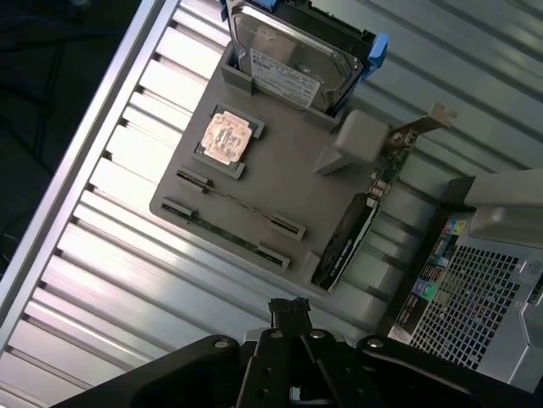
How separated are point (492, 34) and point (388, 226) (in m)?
0.25

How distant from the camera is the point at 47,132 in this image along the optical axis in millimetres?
1147

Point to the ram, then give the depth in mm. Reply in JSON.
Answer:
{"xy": [241, 204], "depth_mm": 335}

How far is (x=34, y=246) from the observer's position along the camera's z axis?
360mm

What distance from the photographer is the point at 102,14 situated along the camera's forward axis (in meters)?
1.16

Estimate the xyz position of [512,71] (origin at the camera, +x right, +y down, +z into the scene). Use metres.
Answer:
(0.274, -0.154, 0.374)

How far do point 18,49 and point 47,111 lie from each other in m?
0.23

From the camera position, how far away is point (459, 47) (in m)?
0.37

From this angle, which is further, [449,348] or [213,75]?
[213,75]

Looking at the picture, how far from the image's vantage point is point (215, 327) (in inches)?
14.41

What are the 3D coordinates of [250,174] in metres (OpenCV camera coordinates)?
(-0.021, -0.035, 0.355)

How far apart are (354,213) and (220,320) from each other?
18.8 cm

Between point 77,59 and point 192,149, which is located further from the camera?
point 77,59

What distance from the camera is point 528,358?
0.665ft

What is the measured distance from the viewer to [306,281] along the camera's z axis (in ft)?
1.07

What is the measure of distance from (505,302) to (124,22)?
1.36 metres

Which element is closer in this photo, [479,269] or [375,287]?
[479,269]

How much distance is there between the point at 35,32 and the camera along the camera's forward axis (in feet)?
3.75
